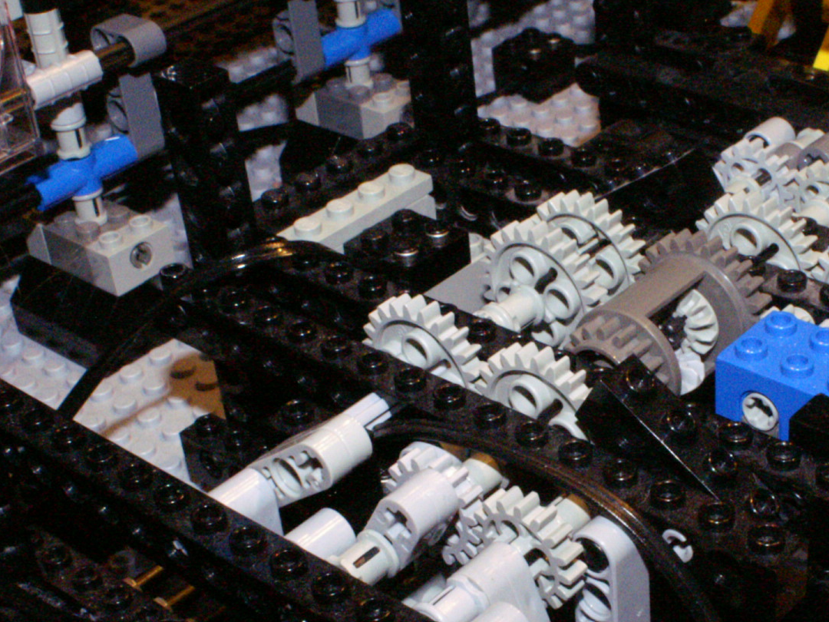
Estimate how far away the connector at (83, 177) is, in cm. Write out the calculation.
Edges: (39, 196), (135, 147)
True span ≈ 2.3 cm
Span in the image = √((135 - 39)² + (196 - 147)²) = 108 px
Focal length ≈ 1580 px
Depth = focal length × true span / span in the image = 1580 × 2.3 / 108 = 33.6 cm
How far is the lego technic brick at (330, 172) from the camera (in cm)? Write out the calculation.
Edges: (257, 214), (413, 127)
True span ≈ 3.4 cm
Span in the image = √((413 - 257)² + (214 - 127)²) = 179 px
Depth = focal length × true span / span in the image = 1580 × 3.4 / 179 = 30.0 cm
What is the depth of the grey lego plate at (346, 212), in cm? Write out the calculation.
Edges: (277, 235), (431, 177)
True span ≈ 3.0 cm
Span in the image = √((431 - 277)² + (235 - 177)²) = 165 px
Depth = focal length × true span / span in the image = 1580 × 3.0 / 165 = 28.7 cm
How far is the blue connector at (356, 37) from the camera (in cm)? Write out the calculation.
Edges: (323, 54), (400, 21)
True span ≈ 2.0 cm
Span in the image = √((400 - 323)² + (54 - 21)²) = 84 px
Depth = focal length × true span / span in the image = 1580 × 2.0 / 84 = 37.6 cm
